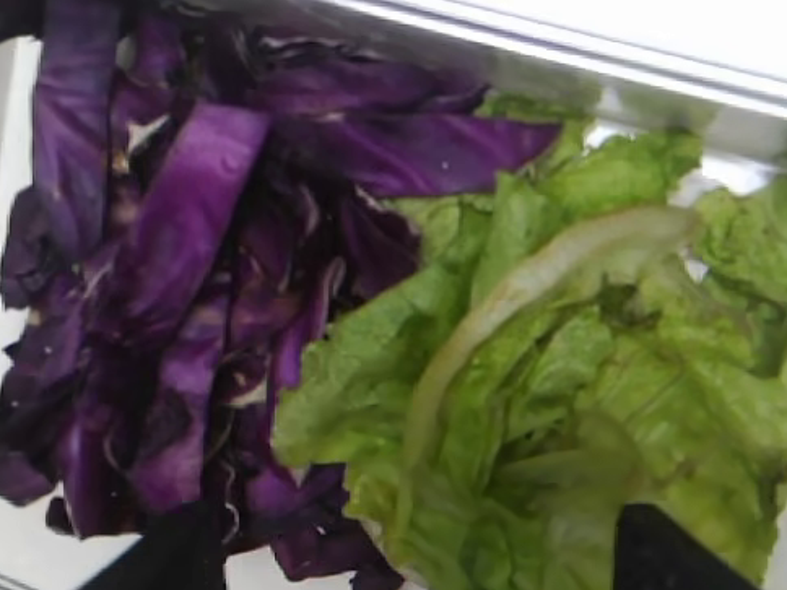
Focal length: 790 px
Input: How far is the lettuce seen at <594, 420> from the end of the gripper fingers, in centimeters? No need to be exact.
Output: 6
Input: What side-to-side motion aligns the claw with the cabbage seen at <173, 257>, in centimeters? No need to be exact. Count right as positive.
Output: -5
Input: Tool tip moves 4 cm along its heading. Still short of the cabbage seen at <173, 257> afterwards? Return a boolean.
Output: true
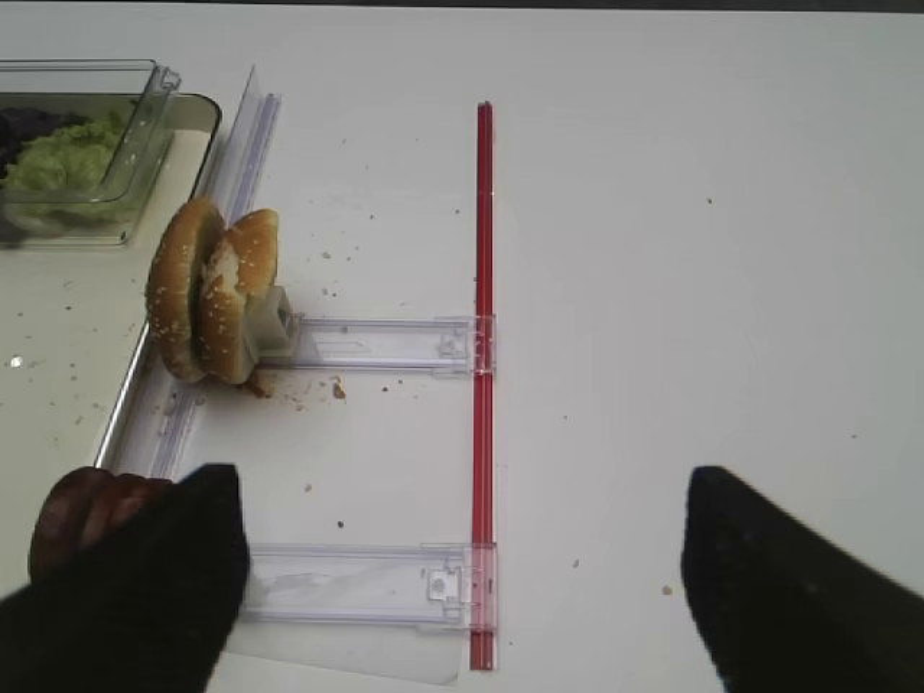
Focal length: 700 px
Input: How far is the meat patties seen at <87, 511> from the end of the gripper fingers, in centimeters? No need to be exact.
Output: 22
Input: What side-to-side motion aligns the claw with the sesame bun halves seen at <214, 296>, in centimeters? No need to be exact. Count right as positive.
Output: -12
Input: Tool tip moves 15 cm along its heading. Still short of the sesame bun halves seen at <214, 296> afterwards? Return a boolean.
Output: true
